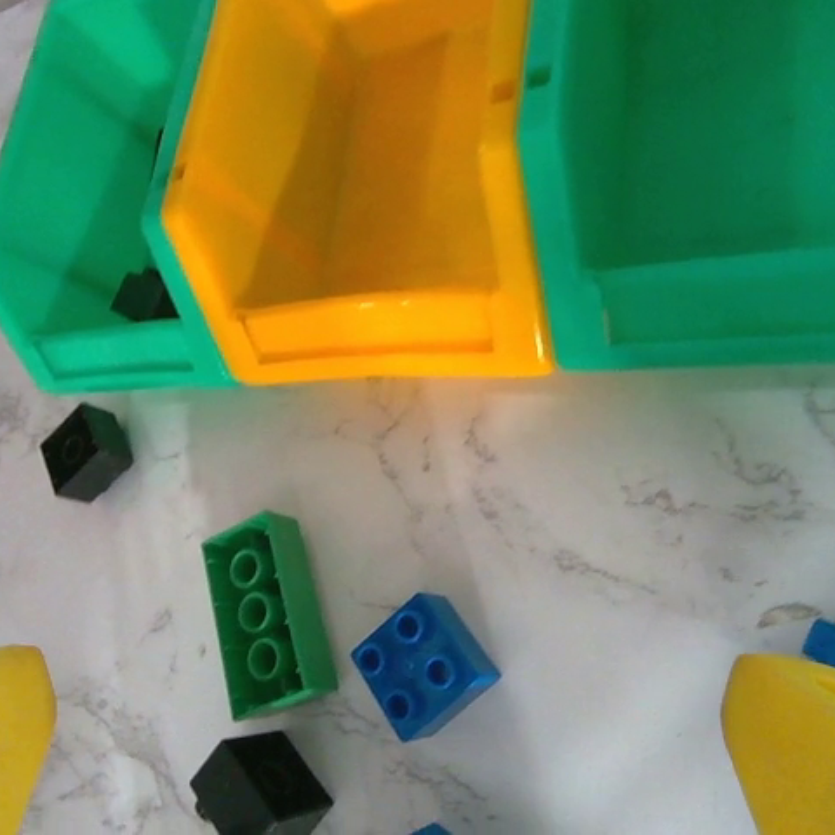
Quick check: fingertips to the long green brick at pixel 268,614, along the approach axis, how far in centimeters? 11.1
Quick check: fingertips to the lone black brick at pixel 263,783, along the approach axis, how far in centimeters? 7.4
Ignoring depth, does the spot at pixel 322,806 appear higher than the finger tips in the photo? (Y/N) N
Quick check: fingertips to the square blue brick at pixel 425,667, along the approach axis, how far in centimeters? 8.0
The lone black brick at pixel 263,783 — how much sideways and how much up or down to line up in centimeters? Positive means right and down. [-3.9, 11.7]
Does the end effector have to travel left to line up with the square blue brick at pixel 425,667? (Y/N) N
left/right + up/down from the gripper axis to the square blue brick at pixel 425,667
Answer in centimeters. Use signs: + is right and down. [1.0, 7.4]
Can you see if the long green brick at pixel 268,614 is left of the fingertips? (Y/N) Y
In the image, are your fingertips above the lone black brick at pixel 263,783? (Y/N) Y
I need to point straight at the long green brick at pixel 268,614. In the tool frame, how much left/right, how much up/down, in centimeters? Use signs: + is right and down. [-4.0, 8.2]
